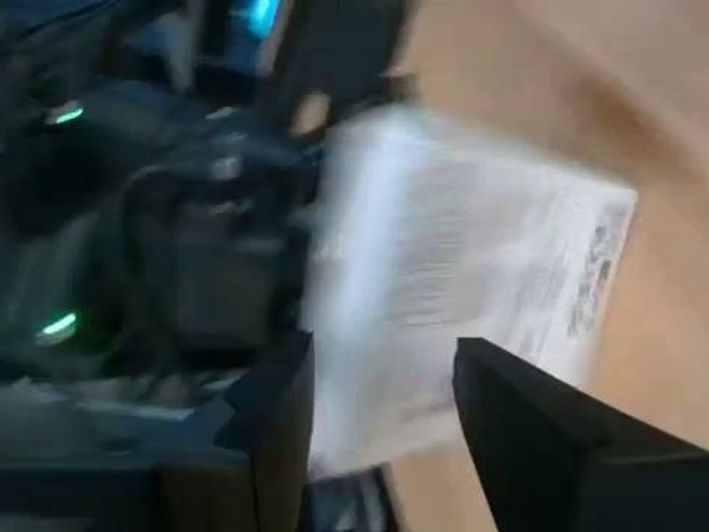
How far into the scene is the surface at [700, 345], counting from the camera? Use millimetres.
135 mm
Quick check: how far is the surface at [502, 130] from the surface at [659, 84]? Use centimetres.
6.3 cm
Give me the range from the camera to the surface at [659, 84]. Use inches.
5.9 in
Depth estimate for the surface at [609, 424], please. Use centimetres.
6.4 cm
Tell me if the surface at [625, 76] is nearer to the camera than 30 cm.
yes
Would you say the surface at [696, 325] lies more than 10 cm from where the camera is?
yes
